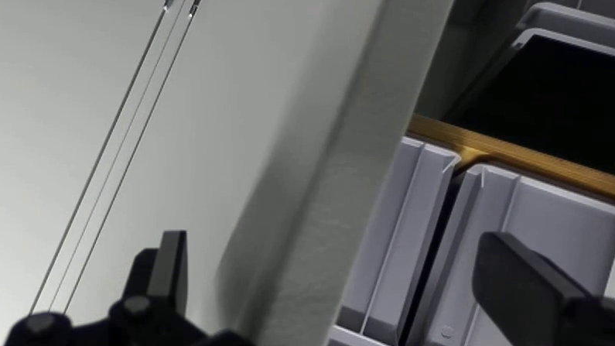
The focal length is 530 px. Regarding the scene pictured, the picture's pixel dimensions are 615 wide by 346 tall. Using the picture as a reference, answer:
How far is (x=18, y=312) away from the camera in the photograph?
658 millimetres

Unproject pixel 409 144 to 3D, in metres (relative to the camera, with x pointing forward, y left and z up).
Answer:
(0.745, -0.134, 0.038)

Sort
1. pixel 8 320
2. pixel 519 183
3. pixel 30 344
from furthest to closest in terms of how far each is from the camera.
pixel 519 183, pixel 8 320, pixel 30 344

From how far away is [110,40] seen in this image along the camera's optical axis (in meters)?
0.744

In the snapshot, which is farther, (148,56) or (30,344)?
(148,56)

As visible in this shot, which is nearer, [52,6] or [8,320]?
[8,320]

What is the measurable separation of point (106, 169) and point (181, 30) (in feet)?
0.742

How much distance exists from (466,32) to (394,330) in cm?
99.0

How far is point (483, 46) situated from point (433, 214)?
0.538 metres

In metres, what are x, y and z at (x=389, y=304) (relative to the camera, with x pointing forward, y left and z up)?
(0.697, -0.102, -0.168)

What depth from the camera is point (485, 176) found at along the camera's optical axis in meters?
0.755

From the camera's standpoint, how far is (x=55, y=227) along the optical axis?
0.684m

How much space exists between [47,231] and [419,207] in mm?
504

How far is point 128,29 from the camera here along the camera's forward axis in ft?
2.452

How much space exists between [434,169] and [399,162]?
4.7 cm

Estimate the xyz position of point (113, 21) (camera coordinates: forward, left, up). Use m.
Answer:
(0.749, 0.284, 0.224)

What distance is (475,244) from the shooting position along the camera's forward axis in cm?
73.3

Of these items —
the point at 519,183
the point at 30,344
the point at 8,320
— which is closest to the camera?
the point at 30,344

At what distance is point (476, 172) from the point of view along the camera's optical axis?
766mm

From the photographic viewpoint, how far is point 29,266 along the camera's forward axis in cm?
67.2

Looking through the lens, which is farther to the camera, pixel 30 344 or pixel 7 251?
pixel 7 251

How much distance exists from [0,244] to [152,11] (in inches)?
15.58

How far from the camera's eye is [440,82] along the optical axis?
1426 millimetres
